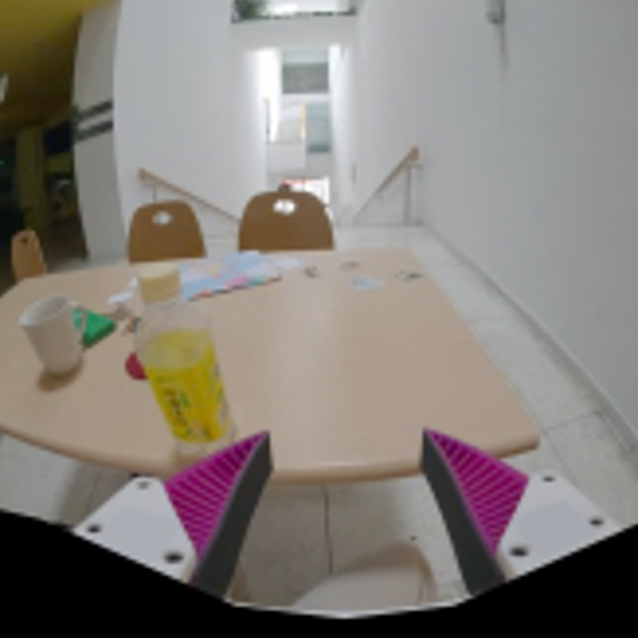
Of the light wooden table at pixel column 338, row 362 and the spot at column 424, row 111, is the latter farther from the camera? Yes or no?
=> Yes
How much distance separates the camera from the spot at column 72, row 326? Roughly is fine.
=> 39 cm
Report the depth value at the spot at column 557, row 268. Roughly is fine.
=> 133 cm
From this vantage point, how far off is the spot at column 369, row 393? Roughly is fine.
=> 35 cm
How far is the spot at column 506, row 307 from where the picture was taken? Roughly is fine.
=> 188 cm
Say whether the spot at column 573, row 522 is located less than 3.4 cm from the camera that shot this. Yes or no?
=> No
